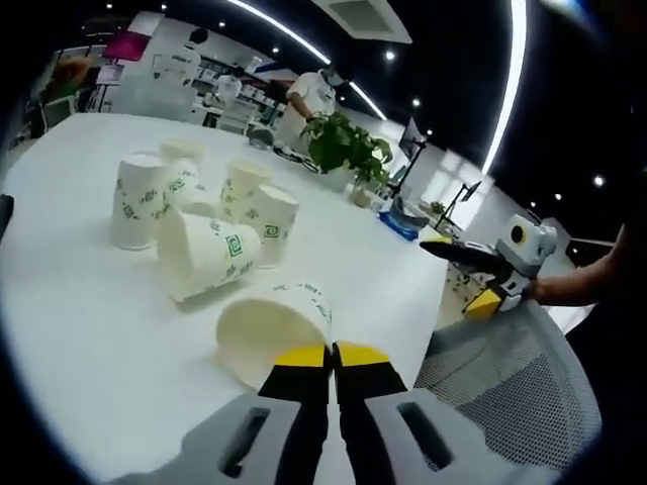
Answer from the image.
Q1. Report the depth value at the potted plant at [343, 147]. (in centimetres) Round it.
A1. 71 centimetres

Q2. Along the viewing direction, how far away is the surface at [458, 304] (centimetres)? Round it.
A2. 291 centimetres

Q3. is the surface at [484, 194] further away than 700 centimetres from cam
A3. No

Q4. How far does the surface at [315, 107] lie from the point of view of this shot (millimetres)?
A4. 1409 millimetres

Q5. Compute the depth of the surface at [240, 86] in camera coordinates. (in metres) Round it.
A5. 3.05 metres

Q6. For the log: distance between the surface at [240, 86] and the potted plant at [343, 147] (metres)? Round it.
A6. 3.95 metres

